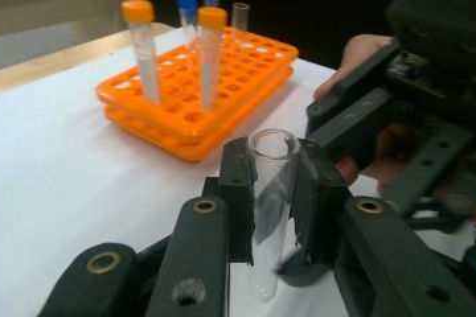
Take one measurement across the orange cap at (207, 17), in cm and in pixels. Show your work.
Actual span ≈ 2.1 cm
Endpoints: (198, 17), (226, 17)
Apparent span = 226 - 198 = 28 px
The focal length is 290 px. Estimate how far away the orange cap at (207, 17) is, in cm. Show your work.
Depth = focal length × actual span / apparent span = 290 × 2.1 / 28 = 21.8 cm
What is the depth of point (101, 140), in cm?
28.9
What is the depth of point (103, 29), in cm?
172.7
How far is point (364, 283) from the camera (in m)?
0.070
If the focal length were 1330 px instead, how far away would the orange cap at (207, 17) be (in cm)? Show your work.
Depth = focal length × actual span / apparent span = 1330 × 2.1 / 28 = 99.8 cm
